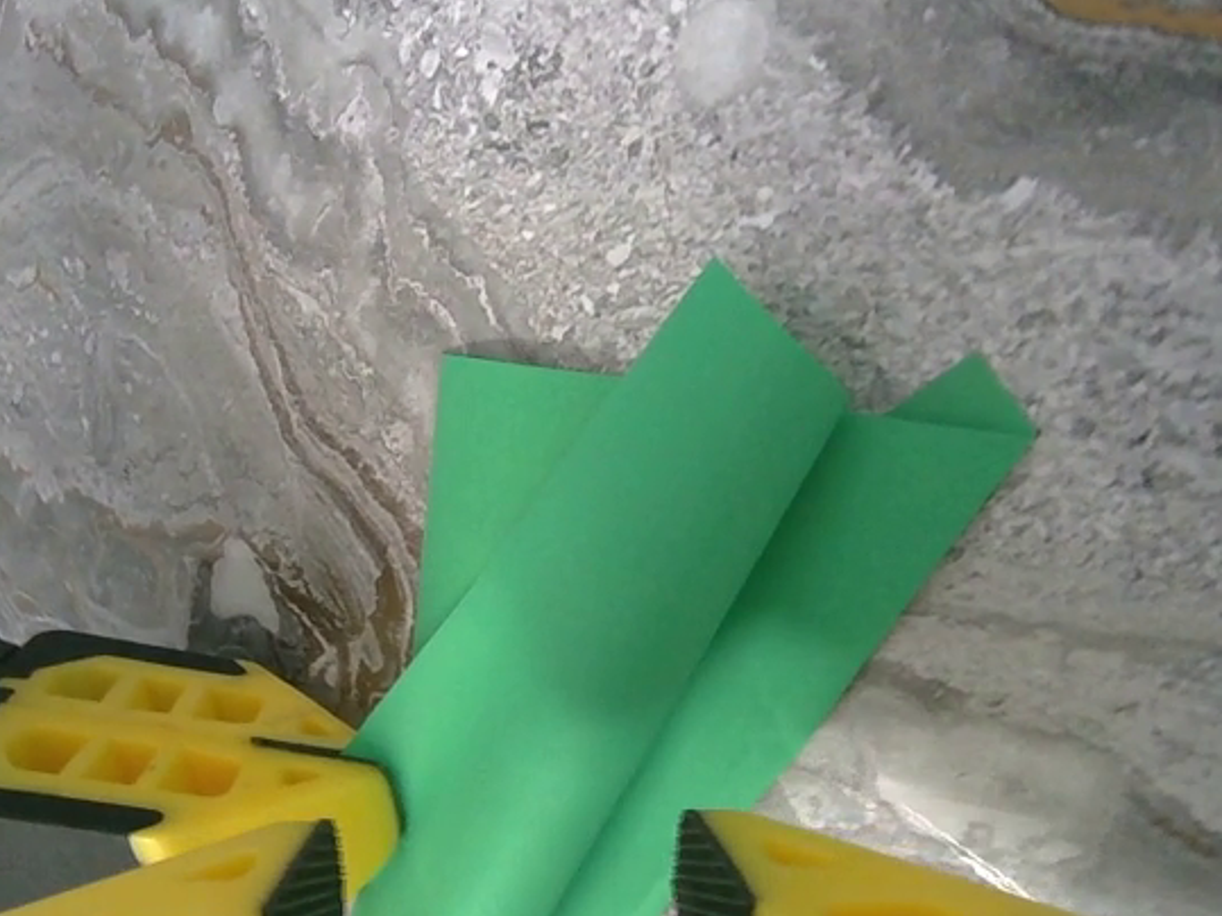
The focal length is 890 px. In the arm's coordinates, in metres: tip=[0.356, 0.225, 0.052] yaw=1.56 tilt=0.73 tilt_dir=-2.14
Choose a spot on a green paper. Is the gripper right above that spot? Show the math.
Green paper: at (604, 509)
Spot straight below the gripper: (635, 780)
Offset right in the image ≈ -0.003 m
Offset up in the image ≈ 0.035 m
Image right, in the arm's axes = (cos(yaw), sin(yaw)) = (cos(1.56), sin(1.56)) = (0.011, 1.000)
Image up, in the arm's axes = (-sin(yaw), cos(yaw)) = (-1.000, 0.011)
Move = offset right × image right + offset up × image up = -0.003 × (0.011, 1.000) + 0.035 × (-1.000, 0.011) = (-0.035, -0.003) m
Target = tip + move = (0.356, 0.225) + (-0.035, -0.003) = (0.321, 0.222) m
Length of the move = √((-0.035)² + (-0.003)²) = 0.035 m
Lined up (within 0.02 m)? 0.035 ≥ 0.02, so no
